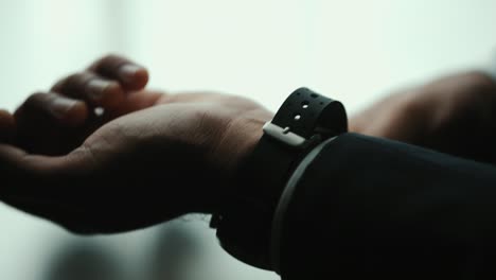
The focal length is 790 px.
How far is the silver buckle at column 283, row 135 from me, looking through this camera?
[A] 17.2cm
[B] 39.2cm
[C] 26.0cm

[B]

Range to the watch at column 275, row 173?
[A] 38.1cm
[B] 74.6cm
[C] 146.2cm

[A]

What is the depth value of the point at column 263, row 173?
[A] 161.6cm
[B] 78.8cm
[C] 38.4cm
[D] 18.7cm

[C]

